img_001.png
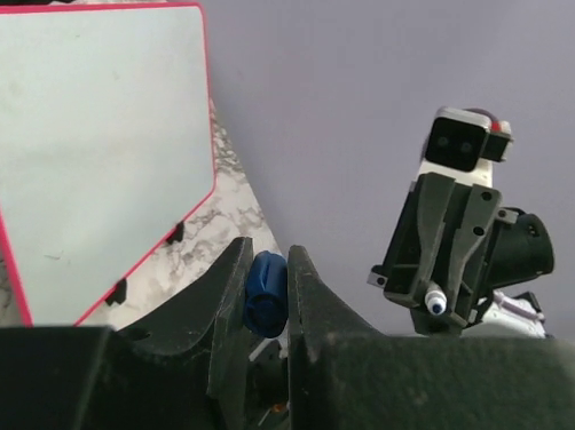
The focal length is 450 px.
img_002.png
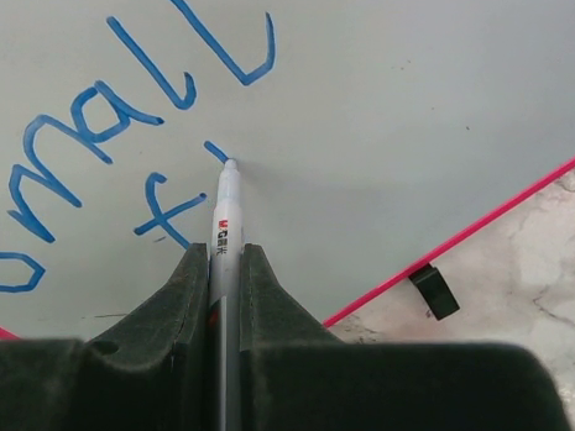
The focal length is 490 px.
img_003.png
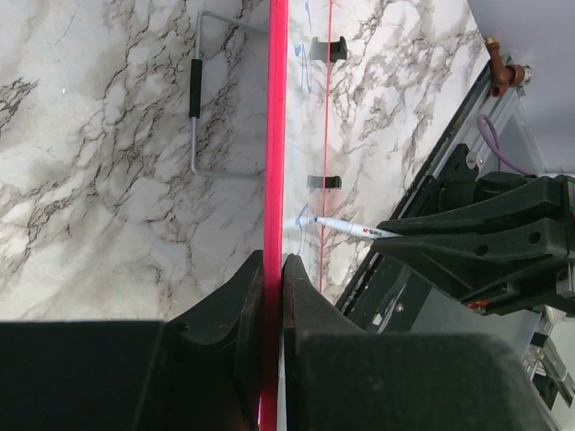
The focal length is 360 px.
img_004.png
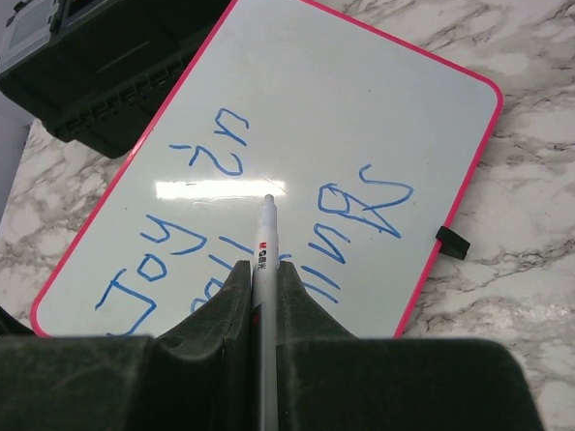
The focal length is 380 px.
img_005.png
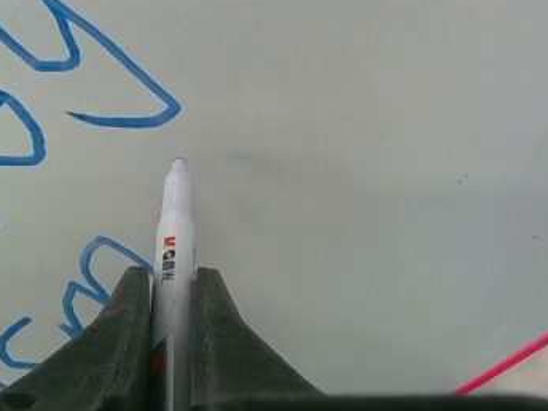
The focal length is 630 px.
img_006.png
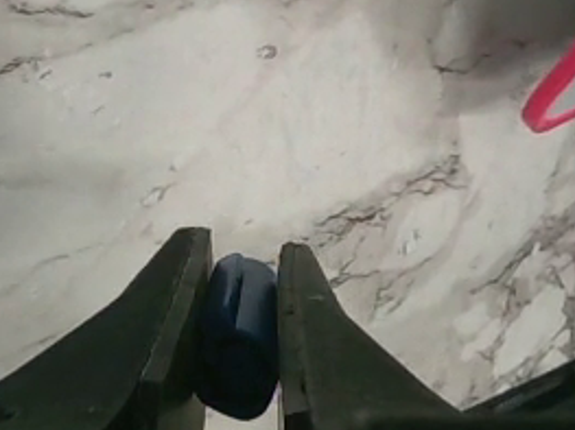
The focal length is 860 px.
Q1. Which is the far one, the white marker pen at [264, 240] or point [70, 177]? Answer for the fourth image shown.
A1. point [70, 177]

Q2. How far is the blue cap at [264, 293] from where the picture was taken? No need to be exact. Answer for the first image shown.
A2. approx. 12 centimetres

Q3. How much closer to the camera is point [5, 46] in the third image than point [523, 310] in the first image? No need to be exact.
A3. 27 centimetres

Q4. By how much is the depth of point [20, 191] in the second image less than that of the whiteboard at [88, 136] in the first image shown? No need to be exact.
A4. 27 centimetres

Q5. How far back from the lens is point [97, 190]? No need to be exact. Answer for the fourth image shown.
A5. approx. 66 centimetres

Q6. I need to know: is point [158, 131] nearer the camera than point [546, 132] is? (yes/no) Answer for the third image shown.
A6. yes

